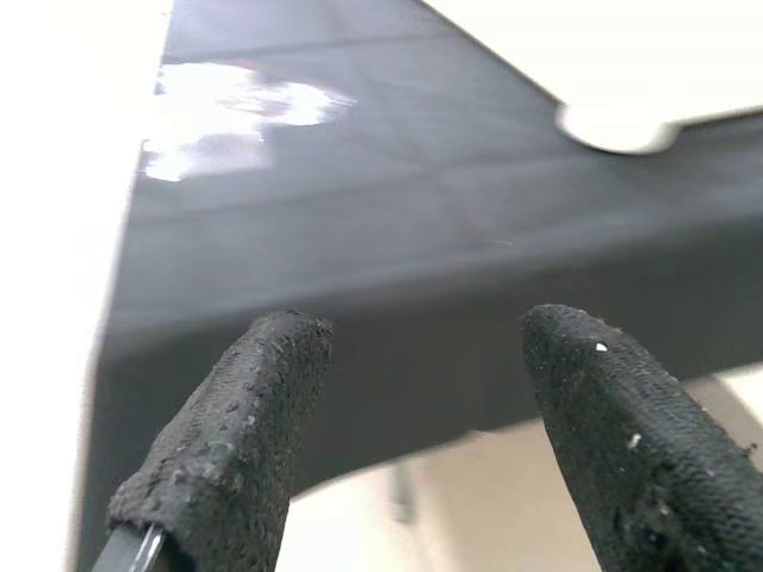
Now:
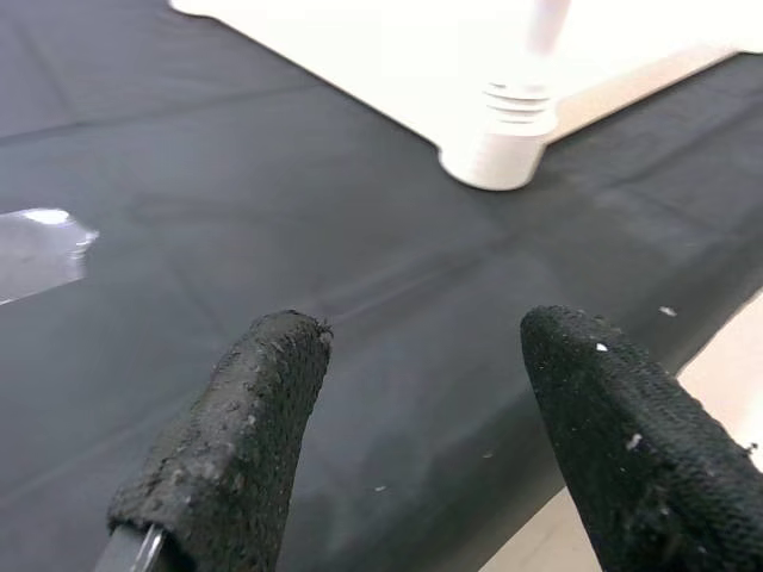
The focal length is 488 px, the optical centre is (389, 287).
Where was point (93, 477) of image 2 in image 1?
[297, 200]
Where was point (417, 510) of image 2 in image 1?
[494, 271]
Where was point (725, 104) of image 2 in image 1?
out of view
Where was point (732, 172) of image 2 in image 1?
out of view
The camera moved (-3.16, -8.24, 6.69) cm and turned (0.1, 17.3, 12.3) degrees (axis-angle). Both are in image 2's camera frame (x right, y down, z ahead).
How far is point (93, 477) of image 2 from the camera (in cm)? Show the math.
Match in image 1: (297, 200)
Lens distortion: small
With the camera's turn undone = (297, 200) rotated by (-0.1, -17.3, -12.3) degrees = (112, 232)
Parallax in y = 232 − 477 = -245 px
Pixels from centre = 232 − 287 = -55 px
Depth = (focal length × move down − pixels from centre × move ahead) ÷ parallax = (488 × (-8.24) − (-55) × 6.69) ÷ (-245) = (-4021.12 − (-367.95)) ÷ (-245) = -3653.17 ÷ (-245) = 14.9 cm
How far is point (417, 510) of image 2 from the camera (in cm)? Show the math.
Match in image 1: (494, 271)
Lens distortion: small
With the camera's turn undone = (494, 271) rotated by (-0.1, -17.3, -12.3) degrees = (340, 266)
Parallax in y = 266 − 510 = -244 px
Pixels from centre = 266 − 287 = -21 px
Depth = (focal length × move down − pixels from centre × move ahead) ÷ parallax = (488 × (-8.24) − (-21) × 6.69) ÷ (-244) = (-4021.12 − (-140.49)) ÷ (-244) = -3880.63 ÷ (-244) = 15.9 cm
